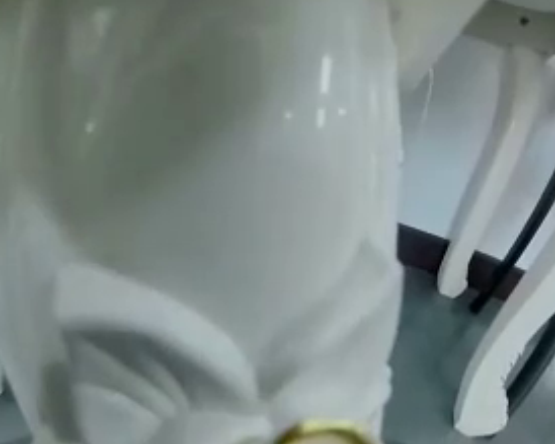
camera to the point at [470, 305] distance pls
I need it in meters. approx. 0.696 m
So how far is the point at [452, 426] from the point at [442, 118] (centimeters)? approx. 59.4 cm
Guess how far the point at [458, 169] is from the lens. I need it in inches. approx. 27.3 in
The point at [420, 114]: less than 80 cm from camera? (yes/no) yes
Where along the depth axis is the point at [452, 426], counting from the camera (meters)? approx. 0.412 m
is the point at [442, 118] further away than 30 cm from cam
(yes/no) yes
